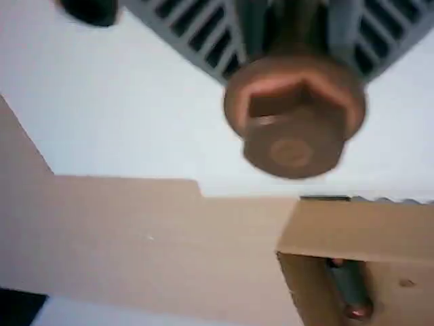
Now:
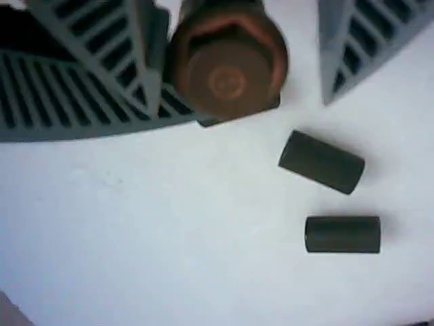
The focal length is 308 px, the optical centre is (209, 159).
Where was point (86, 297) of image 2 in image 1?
out of view
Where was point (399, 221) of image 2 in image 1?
out of view
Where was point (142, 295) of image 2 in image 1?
out of view
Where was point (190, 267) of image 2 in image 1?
out of view
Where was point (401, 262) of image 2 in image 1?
out of view
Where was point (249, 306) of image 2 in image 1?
out of view
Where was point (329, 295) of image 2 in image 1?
out of view
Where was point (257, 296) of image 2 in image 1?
out of view
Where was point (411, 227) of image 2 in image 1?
out of view
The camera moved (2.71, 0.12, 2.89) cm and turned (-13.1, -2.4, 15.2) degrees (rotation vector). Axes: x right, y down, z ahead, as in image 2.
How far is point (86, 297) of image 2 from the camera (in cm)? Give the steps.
Match in image 1: out of view, so can't triangulate
Depth ≈ 21.7 cm
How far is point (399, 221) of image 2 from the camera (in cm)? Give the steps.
Match in image 1: out of view, so can't triangulate
Depth ≈ 31.1 cm
